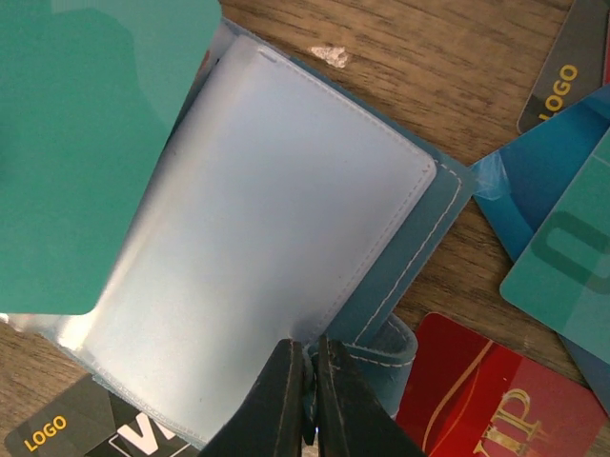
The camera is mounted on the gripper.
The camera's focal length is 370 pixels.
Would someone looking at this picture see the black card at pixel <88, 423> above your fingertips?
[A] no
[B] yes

A

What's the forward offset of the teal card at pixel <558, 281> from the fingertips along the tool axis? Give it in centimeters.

1.0cm

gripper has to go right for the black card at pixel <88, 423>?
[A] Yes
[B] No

B

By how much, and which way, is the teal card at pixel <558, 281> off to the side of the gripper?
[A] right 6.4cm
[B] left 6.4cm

A

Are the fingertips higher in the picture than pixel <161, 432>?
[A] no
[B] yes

B

